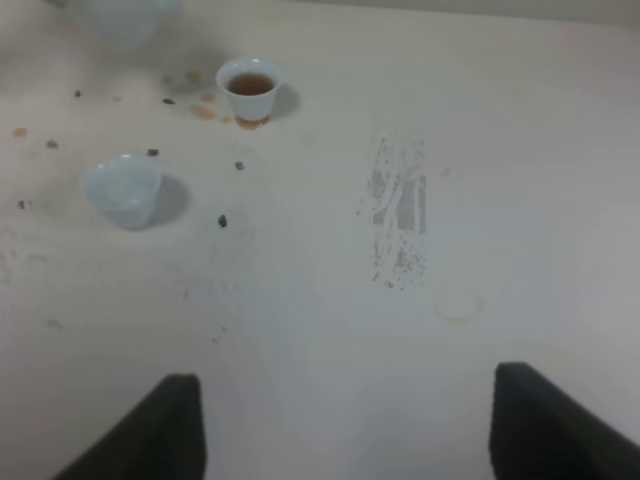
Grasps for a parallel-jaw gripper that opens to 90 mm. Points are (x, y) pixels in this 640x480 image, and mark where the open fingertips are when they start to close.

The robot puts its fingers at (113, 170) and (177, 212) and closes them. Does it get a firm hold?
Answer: Yes

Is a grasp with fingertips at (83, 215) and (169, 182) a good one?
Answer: Yes

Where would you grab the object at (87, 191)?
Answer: [[78, 216], [175, 188]]

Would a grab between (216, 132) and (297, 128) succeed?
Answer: No

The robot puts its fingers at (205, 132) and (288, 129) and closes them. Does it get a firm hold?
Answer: No

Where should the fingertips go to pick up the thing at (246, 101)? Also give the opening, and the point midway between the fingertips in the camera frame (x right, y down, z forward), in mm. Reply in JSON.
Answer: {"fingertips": [[211, 101], [291, 98]], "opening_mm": 90, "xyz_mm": [-77, -139, 567]}

